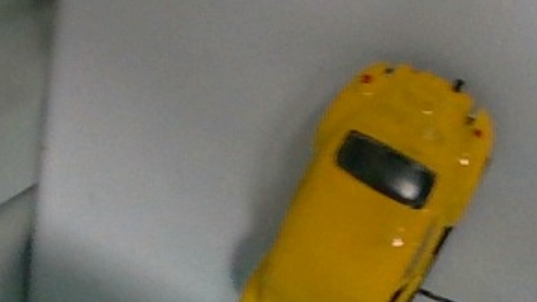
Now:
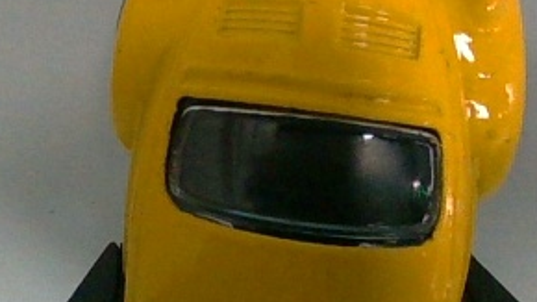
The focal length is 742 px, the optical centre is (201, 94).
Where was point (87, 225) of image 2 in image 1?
[234, 187]
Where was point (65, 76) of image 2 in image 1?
[249, 98]
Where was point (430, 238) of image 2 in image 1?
moved
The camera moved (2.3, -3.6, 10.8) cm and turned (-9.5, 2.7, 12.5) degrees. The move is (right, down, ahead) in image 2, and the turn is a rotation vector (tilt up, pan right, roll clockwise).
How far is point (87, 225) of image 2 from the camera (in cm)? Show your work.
Same point in image 1: (234, 187)
Lens distortion: small
Corrected for the turn = (234, 187) rotated by (9.5, -2.7, -12.5) degrees = (205, 59)
Shift in y = 59 − 225 = -166 px
Pixels from centre = 59 − 94 = -35 px
Depth = (focal length × move down − pixels from centre × move ahead) / shift = (742 × (-3.6) − (-35) × 10.8) / (-166) = (-2671.2 − (-378)) / (-166) = -2293.2 / (-166) = 13.8 cm
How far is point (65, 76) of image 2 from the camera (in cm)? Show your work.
Same point in image 1: (249, 98)
Lens distortion: small
Corrected for the turn = (249, 98) rotated by (9.5, -2.7, -12.5) degrees = (201, -32)
Shift in x = 201 − 65 = 136 px
Pixels from centre = 201 − 201 = 0 px
Depth = (focal length × move right − pixels from centre × move ahead) / shift = (742 × 2.3 − 0 × 10.8) / 136 = (1706.6 − 0) / 136 = 1706.6 / 136 = 12.5 cm
